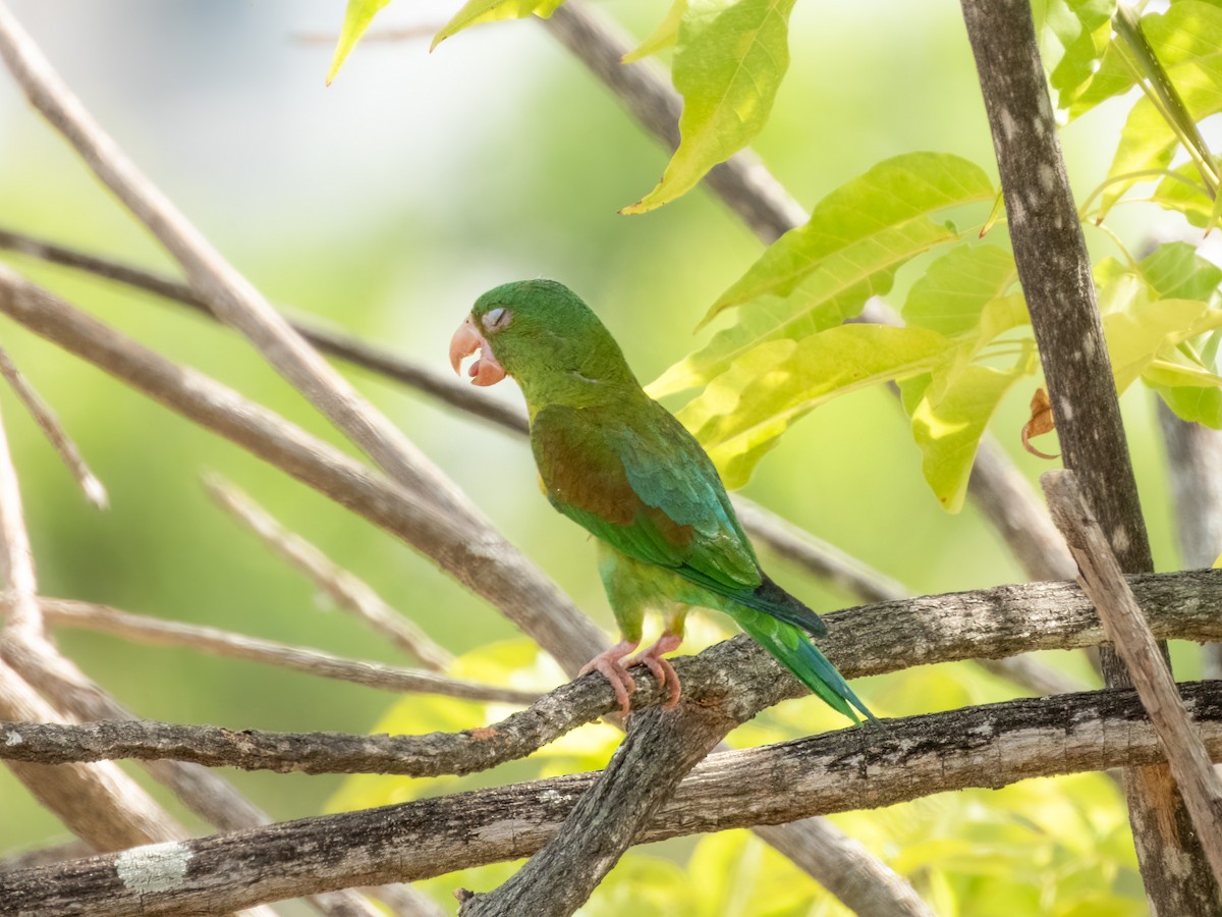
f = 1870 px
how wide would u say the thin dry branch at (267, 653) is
It's about 0.007 m across.

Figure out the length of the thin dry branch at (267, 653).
It's about 0.161 m long.

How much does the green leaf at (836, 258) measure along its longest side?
Maybe 0.116 m.

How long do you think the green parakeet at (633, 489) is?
My estimate is 0.176 m.

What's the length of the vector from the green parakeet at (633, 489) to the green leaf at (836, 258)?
Looks like 0.093 m.

